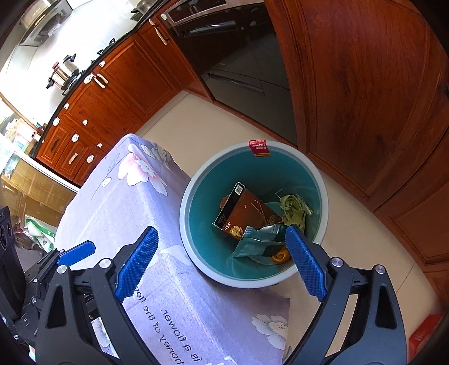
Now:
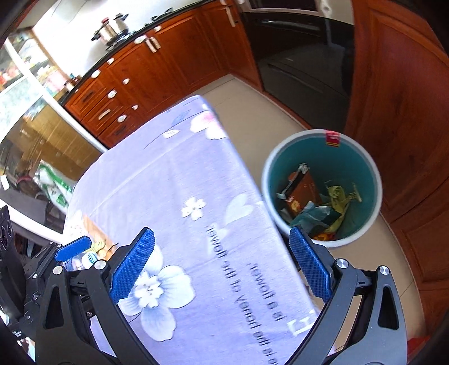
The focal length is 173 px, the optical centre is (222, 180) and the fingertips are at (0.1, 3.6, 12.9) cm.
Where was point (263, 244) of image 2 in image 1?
[169, 293]
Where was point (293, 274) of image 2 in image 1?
[199, 323]
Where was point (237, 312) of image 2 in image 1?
[164, 349]
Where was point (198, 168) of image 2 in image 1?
[121, 218]
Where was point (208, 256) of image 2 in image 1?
[134, 300]
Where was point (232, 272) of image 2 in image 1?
[152, 315]
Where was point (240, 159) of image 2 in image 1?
[155, 202]
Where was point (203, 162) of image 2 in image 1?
[124, 211]
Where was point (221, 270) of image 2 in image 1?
[144, 313]
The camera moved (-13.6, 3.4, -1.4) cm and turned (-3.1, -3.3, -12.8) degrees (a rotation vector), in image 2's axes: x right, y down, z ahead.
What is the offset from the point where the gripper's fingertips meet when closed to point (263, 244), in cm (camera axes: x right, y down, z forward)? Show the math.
Same point in image 1: (169, 293)
Lens distortion: too large to triangulate
Depth ≈ 20.1 cm
Right of the camera ≈ 5.2 cm
Down from the camera ≈ 8.0 cm
Offset = (right, down, depth) - fingertips = (5.2, 8.0, 20.1) - (0.1, 3.6, 12.9) = (5.1, 4.4, 7.2) cm
Between the fingers? no
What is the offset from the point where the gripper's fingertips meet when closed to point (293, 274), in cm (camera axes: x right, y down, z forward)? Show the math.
Same point in image 1: (199, 323)
Lens distortion: too large to triangulate
Depth ≈ 16.9 cm
Right of the camera ≈ 8.4 cm
Down from the camera ≈ 11.1 cm
Offset = (right, down, depth) - fingertips = (8.4, 11.1, 16.9) - (0.1, 3.6, 12.9) = (8.3, 7.5, 4.0) cm
Between the fingers? no
